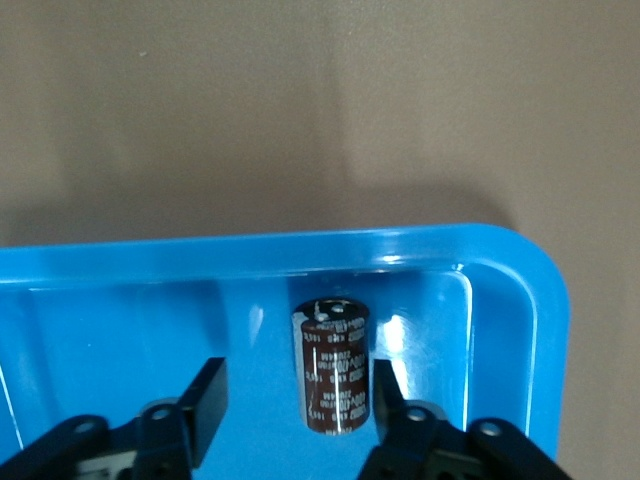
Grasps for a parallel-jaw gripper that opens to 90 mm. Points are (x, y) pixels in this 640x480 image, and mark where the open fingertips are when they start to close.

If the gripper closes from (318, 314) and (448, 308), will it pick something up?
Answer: No

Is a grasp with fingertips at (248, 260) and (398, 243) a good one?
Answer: No

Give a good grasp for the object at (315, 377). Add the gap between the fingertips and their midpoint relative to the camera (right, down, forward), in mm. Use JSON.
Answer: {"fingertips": [[272, 351], [390, 351]], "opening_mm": 50, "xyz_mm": [4, 45, 164]}

